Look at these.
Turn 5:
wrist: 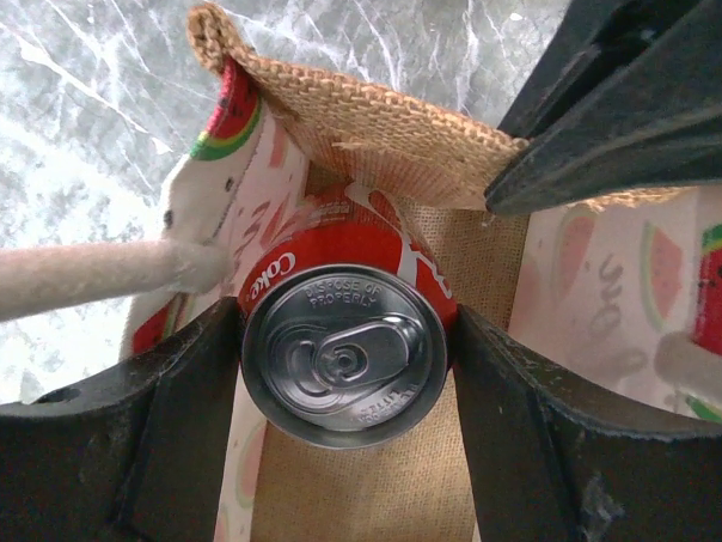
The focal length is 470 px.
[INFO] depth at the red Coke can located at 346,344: 120 millimeters
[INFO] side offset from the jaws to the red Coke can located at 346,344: left 4 millimeters
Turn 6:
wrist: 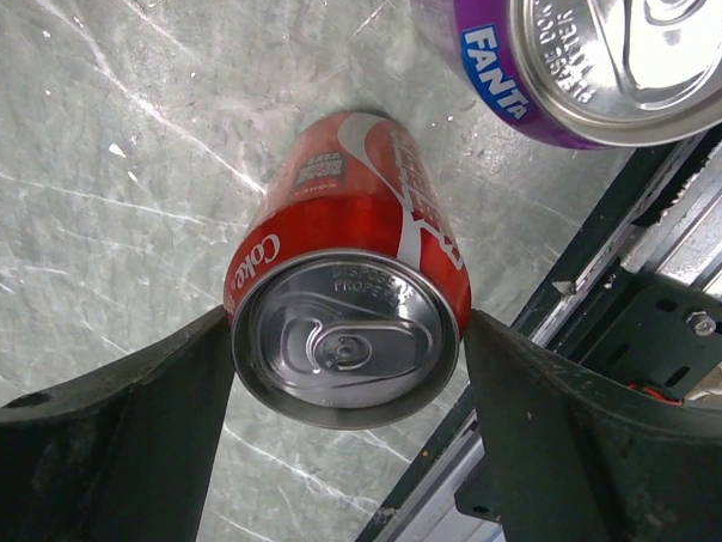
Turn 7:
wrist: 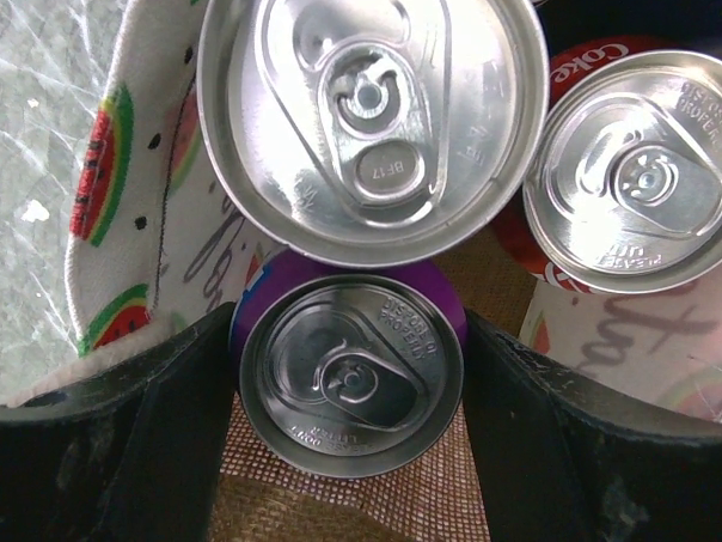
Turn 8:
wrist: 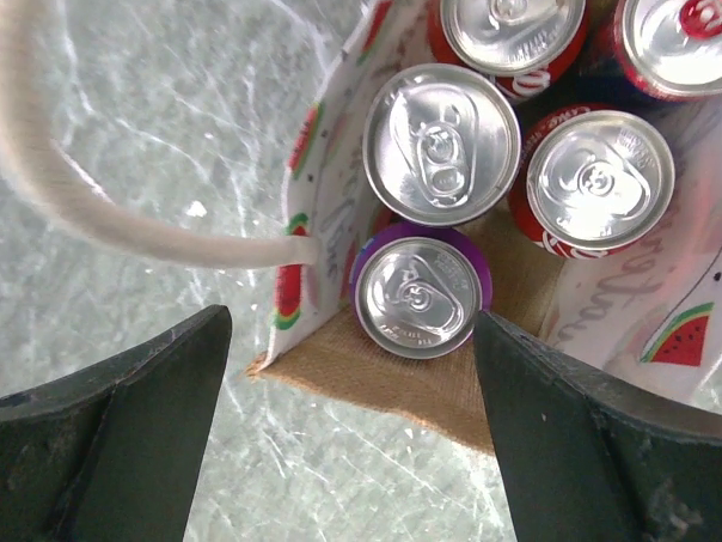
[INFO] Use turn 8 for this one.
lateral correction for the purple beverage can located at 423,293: right
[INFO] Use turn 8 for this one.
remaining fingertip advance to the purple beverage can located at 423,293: 36 millimeters
